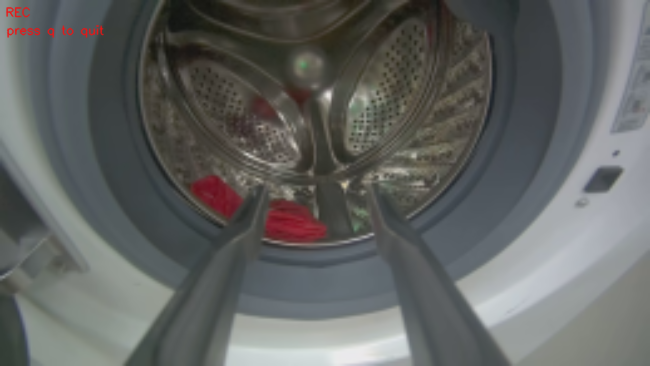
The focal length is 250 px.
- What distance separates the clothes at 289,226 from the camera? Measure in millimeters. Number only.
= 353
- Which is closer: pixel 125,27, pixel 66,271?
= pixel 125,27
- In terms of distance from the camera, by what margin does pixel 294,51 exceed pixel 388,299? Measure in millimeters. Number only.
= 217
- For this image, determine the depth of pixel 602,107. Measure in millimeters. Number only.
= 148
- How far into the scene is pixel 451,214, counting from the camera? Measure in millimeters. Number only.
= 252
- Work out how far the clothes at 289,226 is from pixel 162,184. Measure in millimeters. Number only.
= 169
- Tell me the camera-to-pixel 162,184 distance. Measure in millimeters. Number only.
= 236
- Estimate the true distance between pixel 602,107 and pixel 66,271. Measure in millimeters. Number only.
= 400
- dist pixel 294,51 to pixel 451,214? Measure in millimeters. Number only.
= 388
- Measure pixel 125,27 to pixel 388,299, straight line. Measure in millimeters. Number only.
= 294
